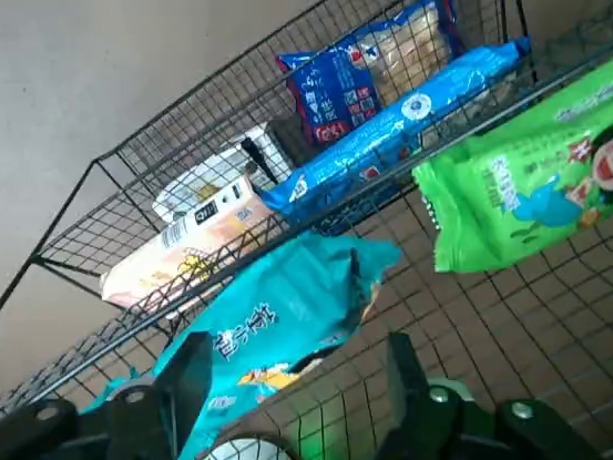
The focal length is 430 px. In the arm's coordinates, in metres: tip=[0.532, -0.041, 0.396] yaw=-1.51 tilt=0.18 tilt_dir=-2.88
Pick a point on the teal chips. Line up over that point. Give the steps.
Teal chips: pixel (284, 309)
Where the gripper would land: (301, 346)
Gap right in the image ~ -0.005 m
Gap up in the image ~ 0.017 m
Image right, in the arm's axes = (cos(yaw), sin(yaw)) = (cos(-1.51), sin(-1.51)) = (0.061, -0.998)
Image up, in the arm's axes = (-sin(yaw), cos(yaw)) = (0.998, 0.061)
Move = gap right * image right + gap up * image up = -0.005 * (0.061, -0.998) + 0.017 * (0.998, 0.061) = (0.017, 0.006) m
Target = tip + move = (0.532, -0.041) + (0.017, 0.006) = (0.549, -0.035) m
Distance to move = sqrt(0.017**2 + 0.006**2) = 0.018 m
Lined up before moving (within 0.02 m)? 0.018 < 0.02, so yes
